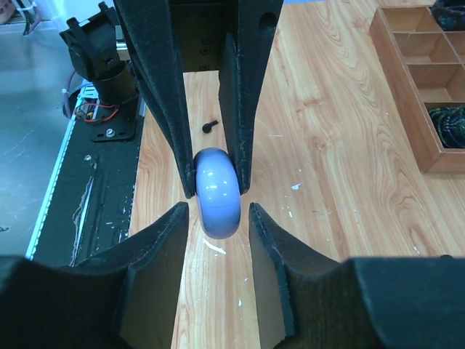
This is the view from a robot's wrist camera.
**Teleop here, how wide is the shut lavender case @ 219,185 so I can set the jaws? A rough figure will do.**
Approx. 2 cm.

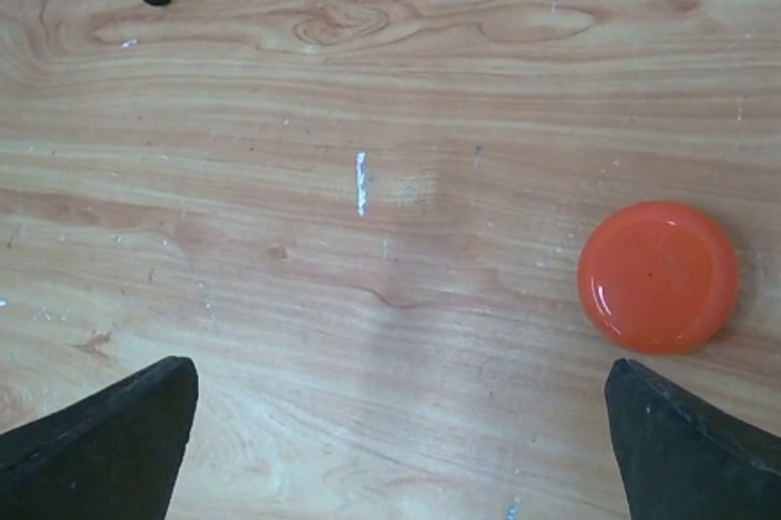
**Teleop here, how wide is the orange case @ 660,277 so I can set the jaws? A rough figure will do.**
Approx. 5 cm.

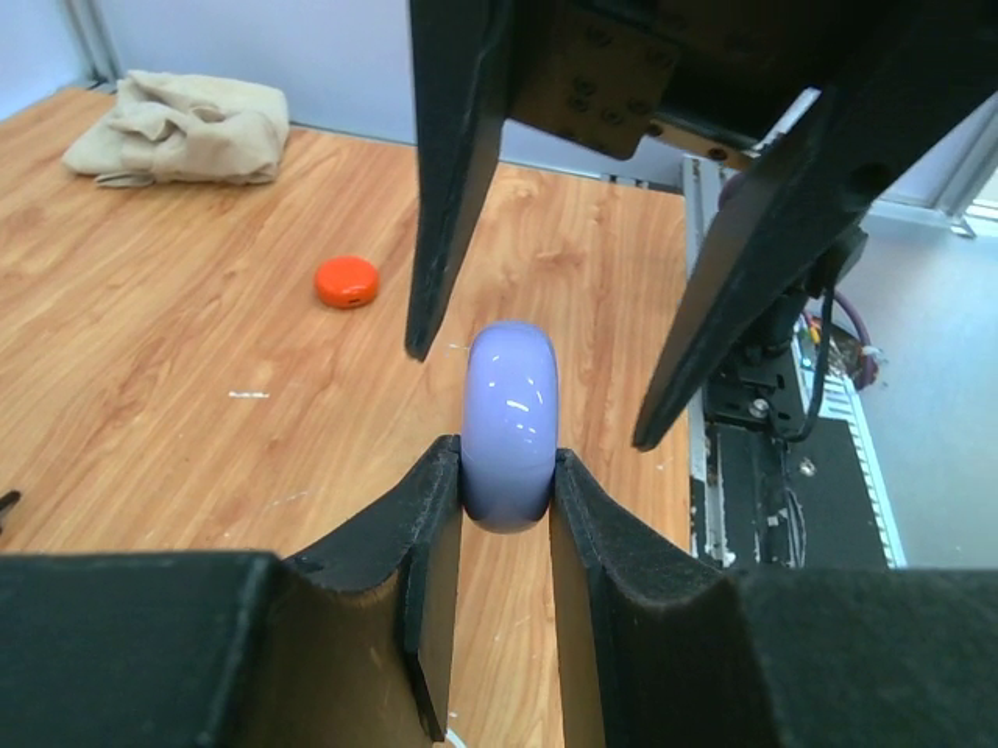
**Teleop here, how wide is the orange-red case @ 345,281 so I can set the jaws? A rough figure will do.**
Approx. 5 cm.

